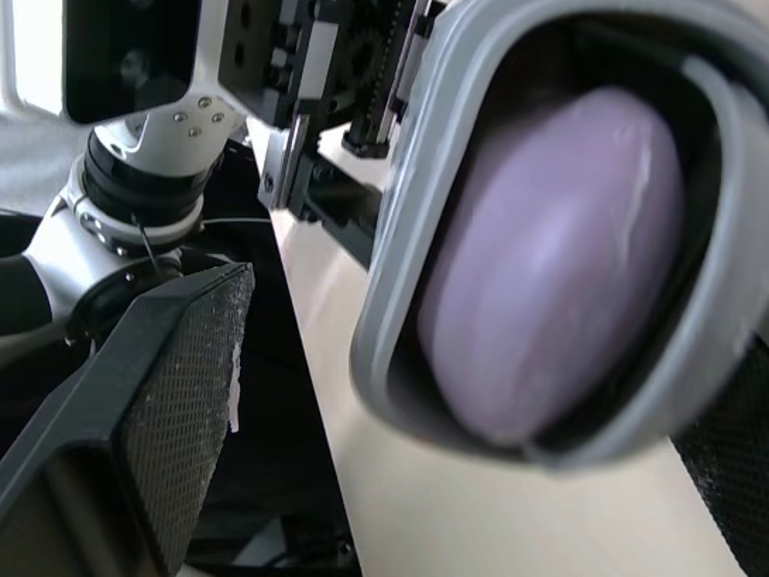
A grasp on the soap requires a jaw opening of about 22 mm.
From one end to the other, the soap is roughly 40 mm.
